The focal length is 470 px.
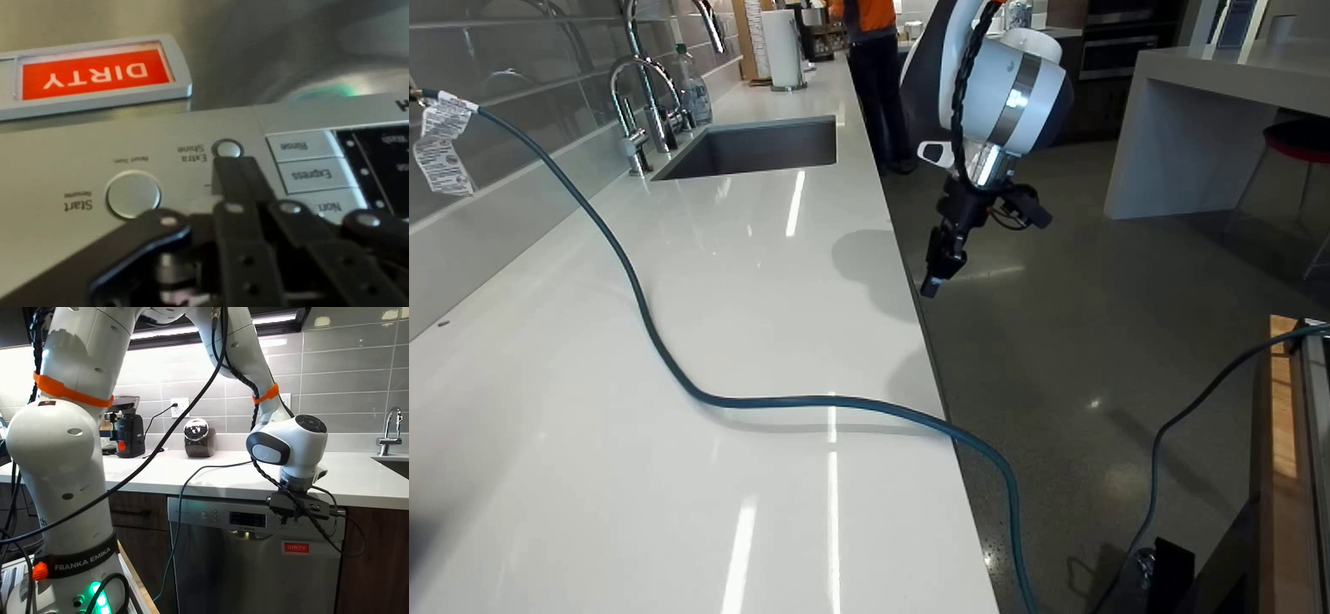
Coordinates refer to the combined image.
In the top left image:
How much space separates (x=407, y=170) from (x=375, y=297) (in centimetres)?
12.5

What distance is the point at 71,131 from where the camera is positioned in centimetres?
20.5

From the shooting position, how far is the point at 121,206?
179 millimetres

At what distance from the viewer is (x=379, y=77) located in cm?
28.0

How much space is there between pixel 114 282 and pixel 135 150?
104mm

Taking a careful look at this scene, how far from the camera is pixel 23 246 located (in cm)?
16.7

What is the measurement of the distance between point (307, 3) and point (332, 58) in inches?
2.86

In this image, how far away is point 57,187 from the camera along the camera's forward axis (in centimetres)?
18.4

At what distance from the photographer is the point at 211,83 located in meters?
0.261

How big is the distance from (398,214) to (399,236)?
7.5 cm

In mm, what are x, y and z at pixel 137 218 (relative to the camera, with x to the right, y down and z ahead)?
(-17, 17, 121)

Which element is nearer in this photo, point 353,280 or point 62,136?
point 353,280

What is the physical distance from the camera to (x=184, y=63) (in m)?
0.251

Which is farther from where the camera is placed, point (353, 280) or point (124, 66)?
point (124, 66)

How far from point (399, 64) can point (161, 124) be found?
0.163 meters

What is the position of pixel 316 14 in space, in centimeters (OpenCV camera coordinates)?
(7.6, -9.5, 33.4)

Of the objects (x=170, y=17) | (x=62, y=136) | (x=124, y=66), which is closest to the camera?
(x=62, y=136)

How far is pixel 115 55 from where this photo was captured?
0.256m

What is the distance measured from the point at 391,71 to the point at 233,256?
223mm

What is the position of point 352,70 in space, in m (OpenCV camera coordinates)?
(0.084, -0.048, 0.284)

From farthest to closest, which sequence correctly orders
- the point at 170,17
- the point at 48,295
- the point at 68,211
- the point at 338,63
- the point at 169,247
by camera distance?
the point at 170,17, the point at 338,63, the point at 68,211, the point at 169,247, the point at 48,295

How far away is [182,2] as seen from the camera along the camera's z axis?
1.092ft

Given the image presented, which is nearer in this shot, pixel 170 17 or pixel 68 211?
pixel 68 211
